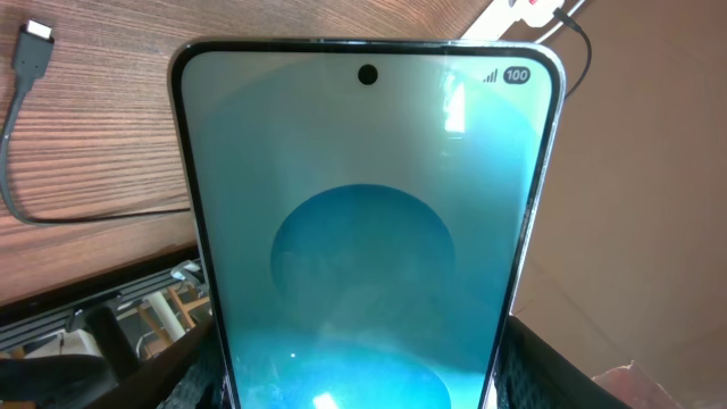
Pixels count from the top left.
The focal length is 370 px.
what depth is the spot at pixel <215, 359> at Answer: It's about 8.3 cm away.
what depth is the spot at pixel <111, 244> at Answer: It's about 34.6 cm away.
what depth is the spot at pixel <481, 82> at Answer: It's about 6.5 cm away.
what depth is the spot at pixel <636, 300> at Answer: It's about 79.2 cm away.
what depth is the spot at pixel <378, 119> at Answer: It's about 6.8 cm away.
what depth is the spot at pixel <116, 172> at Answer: It's about 27.4 cm away.
